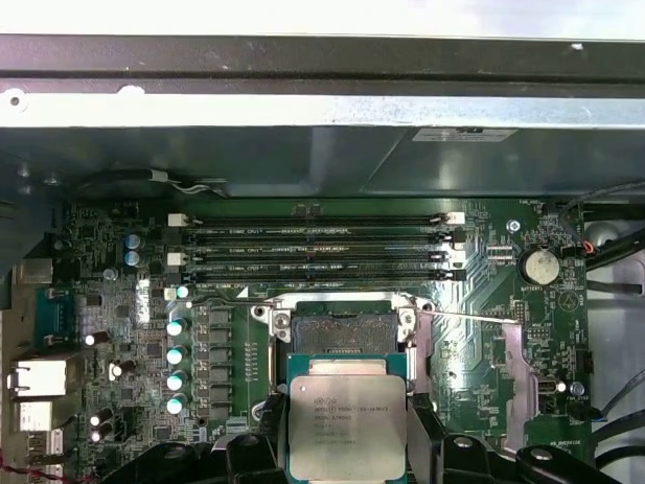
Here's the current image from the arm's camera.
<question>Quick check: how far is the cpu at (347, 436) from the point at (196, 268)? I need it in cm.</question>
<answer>My estimate is 12.2 cm.</answer>
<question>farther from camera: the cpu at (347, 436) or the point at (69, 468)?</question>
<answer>Looks like the point at (69, 468).</answer>
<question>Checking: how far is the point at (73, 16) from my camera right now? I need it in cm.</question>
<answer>The depth is 25.2 cm.</answer>
